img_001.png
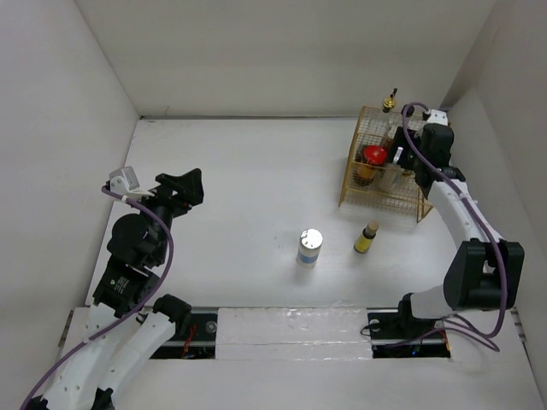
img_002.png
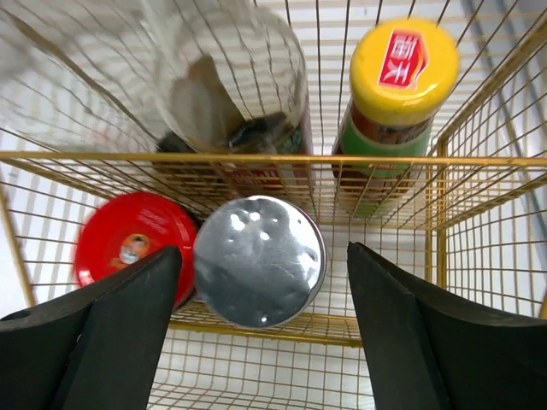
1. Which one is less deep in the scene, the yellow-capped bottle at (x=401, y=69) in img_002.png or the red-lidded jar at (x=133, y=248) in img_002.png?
yellow-capped bottle
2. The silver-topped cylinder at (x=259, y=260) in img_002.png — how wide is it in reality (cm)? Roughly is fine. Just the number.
6
